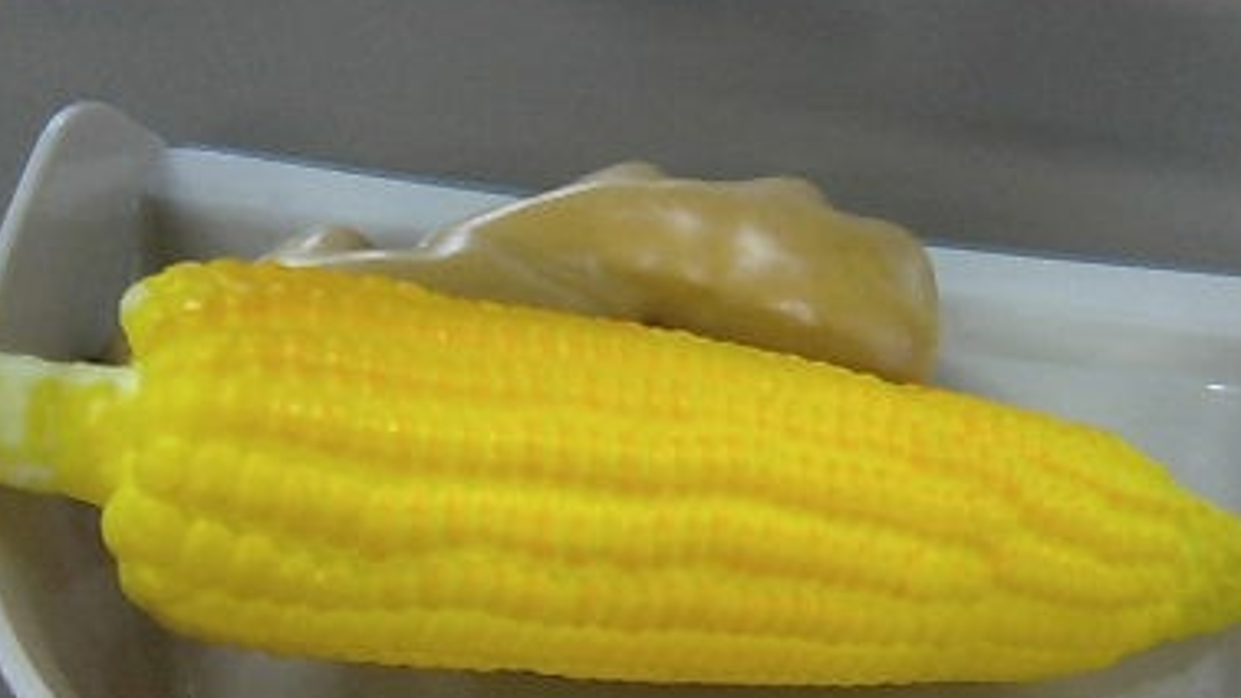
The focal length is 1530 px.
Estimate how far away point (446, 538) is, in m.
0.186
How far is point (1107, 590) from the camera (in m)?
0.224
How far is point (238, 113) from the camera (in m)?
0.291
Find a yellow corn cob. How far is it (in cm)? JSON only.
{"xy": [330, 469], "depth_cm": 18.2}
